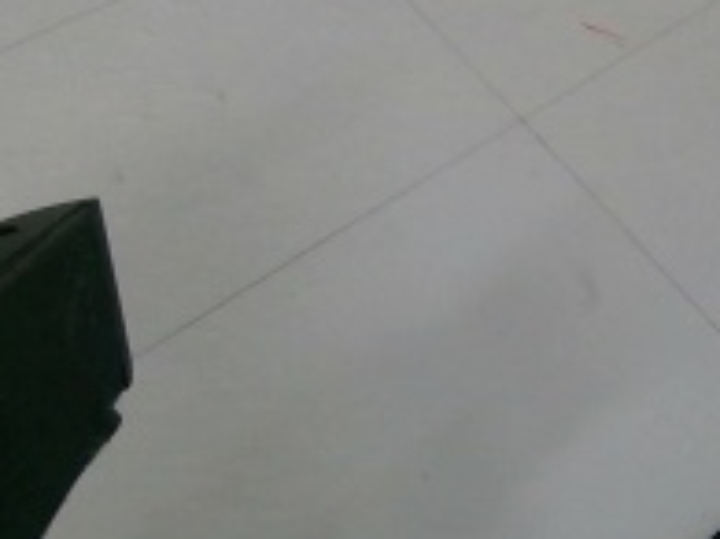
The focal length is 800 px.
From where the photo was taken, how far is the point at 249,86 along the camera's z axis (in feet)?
0.71

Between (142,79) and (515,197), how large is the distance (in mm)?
100

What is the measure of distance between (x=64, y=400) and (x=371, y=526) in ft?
0.32

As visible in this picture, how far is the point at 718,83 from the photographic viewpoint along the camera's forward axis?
0.22m

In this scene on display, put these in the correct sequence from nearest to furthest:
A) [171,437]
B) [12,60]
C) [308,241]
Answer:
[171,437] → [308,241] → [12,60]

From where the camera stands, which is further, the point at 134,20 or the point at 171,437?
the point at 134,20

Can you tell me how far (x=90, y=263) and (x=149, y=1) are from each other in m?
0.16

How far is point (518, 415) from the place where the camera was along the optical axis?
0.18 m

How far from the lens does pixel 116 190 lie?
200mm

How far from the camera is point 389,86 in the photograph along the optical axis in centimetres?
21.6

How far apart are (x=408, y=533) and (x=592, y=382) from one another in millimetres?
54

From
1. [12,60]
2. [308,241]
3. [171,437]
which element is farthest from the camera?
[12,60]

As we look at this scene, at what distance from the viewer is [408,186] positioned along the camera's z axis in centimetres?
20.2

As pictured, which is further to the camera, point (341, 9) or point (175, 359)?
point (341, 9)

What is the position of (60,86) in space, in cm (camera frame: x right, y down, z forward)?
(-7.4, -4.6, 21.4)

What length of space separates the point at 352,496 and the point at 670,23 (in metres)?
0.16

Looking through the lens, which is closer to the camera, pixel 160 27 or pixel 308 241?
pixel 308 241

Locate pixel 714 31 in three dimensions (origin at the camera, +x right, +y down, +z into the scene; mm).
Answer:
(105, -70, 228)

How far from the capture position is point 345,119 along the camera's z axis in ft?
0.69

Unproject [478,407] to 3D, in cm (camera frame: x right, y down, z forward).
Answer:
(2.7, 3.1, 17.7)

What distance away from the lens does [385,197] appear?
0.658 feet

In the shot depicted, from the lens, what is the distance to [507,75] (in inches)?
8.62

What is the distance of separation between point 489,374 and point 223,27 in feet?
0.39
